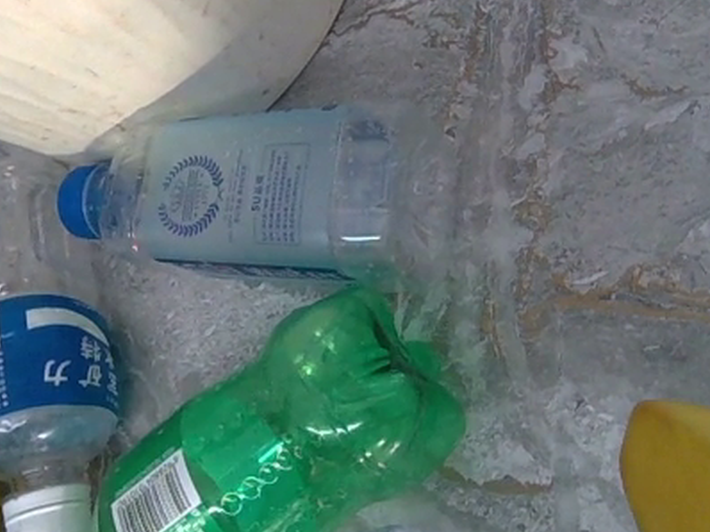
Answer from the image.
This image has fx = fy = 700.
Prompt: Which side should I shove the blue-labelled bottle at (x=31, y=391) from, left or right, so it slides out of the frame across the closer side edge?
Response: right

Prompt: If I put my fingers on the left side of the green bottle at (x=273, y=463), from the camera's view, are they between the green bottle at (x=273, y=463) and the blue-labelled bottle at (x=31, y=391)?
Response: yes

